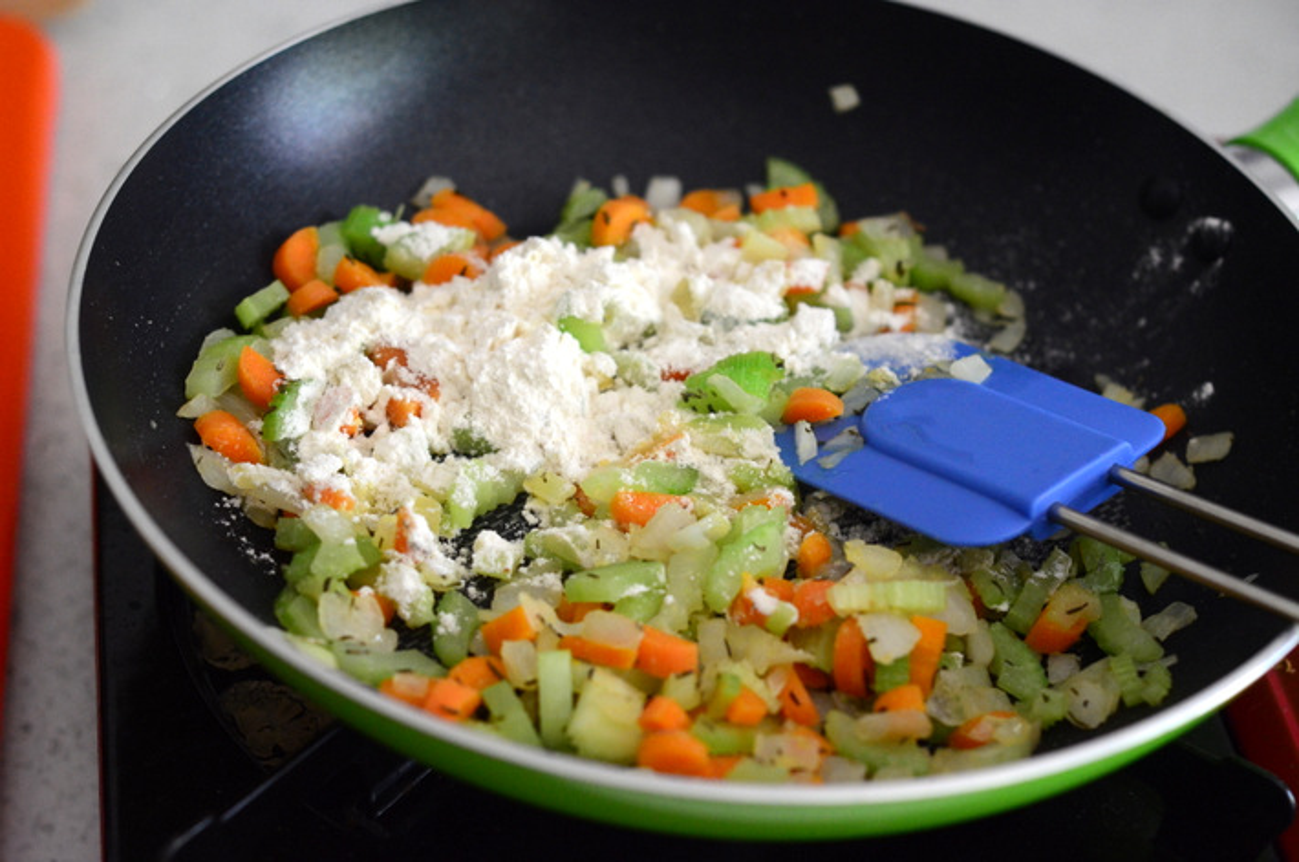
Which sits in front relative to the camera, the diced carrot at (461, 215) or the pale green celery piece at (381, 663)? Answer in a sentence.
Between the diced carrot at (461, 215) and the pale green celery piece at (381, 663), the one more in the foreground is the pale green celery piece.

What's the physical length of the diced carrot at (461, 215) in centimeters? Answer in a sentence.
The estimated length of the diced carrot at (461, 215) is 1.8 cm.

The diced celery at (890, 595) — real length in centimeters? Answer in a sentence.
A ruler laid along the diced celery at (890, 595) would read about 2.1 cm.

